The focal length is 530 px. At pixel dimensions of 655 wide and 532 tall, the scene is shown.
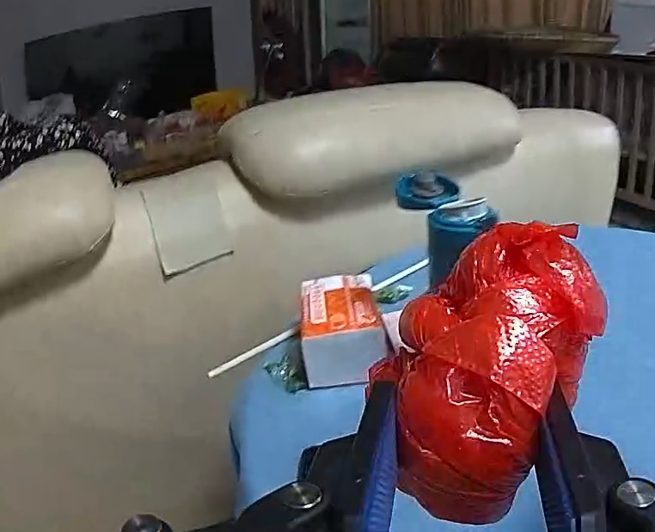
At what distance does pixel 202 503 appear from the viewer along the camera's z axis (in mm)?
818

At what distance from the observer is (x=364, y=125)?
774 millimetres

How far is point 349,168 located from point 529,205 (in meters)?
0.430

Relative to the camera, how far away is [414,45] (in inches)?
153.99

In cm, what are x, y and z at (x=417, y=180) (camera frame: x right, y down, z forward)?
(8.5, -8.1, 49.5)

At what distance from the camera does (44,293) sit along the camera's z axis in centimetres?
61.5

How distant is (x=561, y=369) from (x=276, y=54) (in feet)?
16.343

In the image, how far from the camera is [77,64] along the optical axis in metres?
3.640

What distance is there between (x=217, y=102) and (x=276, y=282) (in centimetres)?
289.7

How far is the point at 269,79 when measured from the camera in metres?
4.719

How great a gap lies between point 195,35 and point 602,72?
129.20 inches

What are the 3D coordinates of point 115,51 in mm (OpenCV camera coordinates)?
(-1780, -1645, 3750)

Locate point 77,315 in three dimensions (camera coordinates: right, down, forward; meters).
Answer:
(-0.336, 0.064, 0.645)

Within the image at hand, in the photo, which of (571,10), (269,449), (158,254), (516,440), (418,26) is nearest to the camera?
(516,440)

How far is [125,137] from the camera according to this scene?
2857 millimetres

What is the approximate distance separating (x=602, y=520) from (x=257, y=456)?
0.459 m

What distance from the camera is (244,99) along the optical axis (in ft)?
11.877

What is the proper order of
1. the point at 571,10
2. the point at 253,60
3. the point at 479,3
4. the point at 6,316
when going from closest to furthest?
the point at 6,316 < the point at 571,10 < the point at 479,3 < the point at 253,60

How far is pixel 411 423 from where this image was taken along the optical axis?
103mm

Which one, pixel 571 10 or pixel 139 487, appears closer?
pixel 139 487

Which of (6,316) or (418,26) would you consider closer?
(6,316)

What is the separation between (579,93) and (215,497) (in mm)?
2299

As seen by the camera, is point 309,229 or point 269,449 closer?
point 269,449
